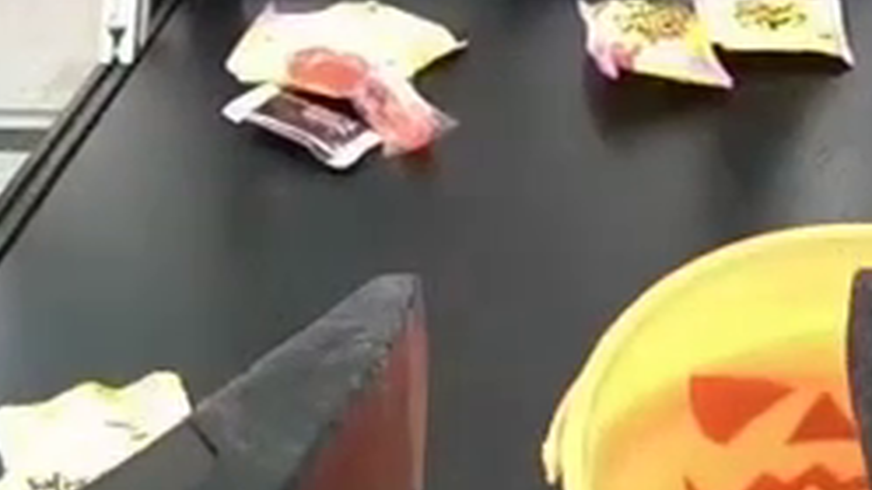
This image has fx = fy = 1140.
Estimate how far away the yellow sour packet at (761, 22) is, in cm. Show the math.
Physical size ~ 6.9 cm
Edges: (705, 22), (842, 22)
Apparent size = 842 - 705 = 137 px
Distance from the camera = focal length * physical size / apparent size = 1140 * 6.9 / 137 = 57.4 cm
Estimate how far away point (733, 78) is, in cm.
56.1
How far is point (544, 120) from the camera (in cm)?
54.7
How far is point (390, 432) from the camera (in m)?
0.087
